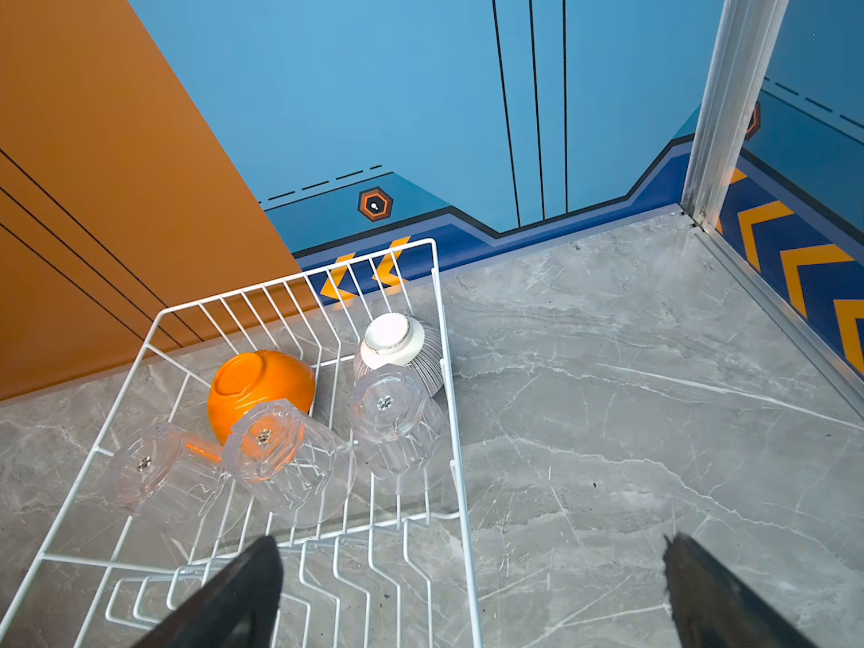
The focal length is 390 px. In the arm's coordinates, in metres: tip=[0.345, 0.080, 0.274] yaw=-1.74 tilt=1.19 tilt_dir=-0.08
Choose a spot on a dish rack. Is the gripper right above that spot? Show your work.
Dish rack: pixel (356, 630)
Spot straight below the gripper: (543, 644)
Offset right in the image ≈ -0.151 m
Offset up in the image ≈ 0.012 m
Image right, in the arm's axes = (cos(yaw), sin(yaw)) = (cos(-1.74), sin(-1.74)) = (-0.168, -0.986)
Image up, in the arm's axes = (-sin(yaw), cos(yaw)) = (0.986, -0.168)
Move = offset right · image right + offset up · image up = -0.151 · (-0.168, -0.986) + 0.012 · (0.986, -0.168) = (0.037, 0.147) m
Target = tip + move = (0.345, 0.080) + (0.037, 0.147) = (0.382, 0.227) m
Length of the move = √(0.037² + 0.147²) = 0.152 m
Lined up (within 0.02 m)? 0.152 ≥ 0.02, so no
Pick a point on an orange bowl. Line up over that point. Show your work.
Orange bowl: pixel (257, 377)
Spot straight below the gripper: (543, 644)
Offset right in the image ≈ -0.262 m
Offset up in the image ≈ 0.209 m
Image right, in the arm's axes = (cos(yaw), sin(yaw)) = (cos(-1.74), sin(-1.74)) = (-0.168, -0.986)
Image up, in the arm's axes = (-sin(yaw), cos(yaw)) = (0.986, -0.168)
Move = offset right · image right + offset up · image up = -0.262 · (-0.168, -0.986) + 0.209 · (0.986, -0.168) = (0.250, 0.223) m
Target = tip + move = (0.345, 0.080) + (0.250, 0.223) = (0.595, 0.303) m
Length of the move = √(0.250² + 0.223²) = 0.335 m
Lined up to begin with (within 0.02 m)? 0.335 ≥ 0.02, so no
